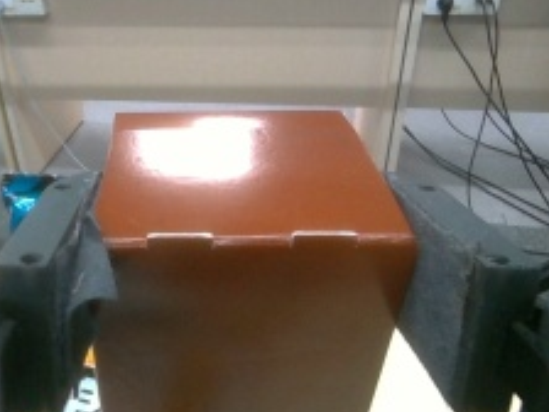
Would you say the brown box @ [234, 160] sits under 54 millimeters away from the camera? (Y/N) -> N
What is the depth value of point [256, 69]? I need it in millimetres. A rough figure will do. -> 1503
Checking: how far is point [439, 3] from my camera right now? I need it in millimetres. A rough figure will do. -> 1390
